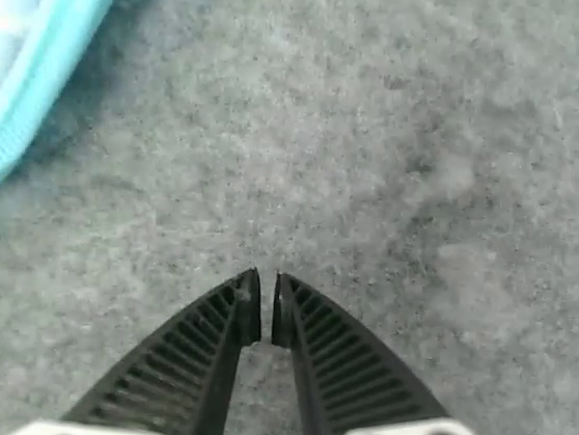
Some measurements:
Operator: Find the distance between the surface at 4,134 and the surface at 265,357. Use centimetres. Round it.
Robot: approx 9cm
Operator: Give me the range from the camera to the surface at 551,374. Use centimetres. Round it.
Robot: I'd estimate 15cm.
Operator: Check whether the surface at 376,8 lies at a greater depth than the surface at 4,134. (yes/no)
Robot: yes
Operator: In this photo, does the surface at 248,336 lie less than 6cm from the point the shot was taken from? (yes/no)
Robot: no
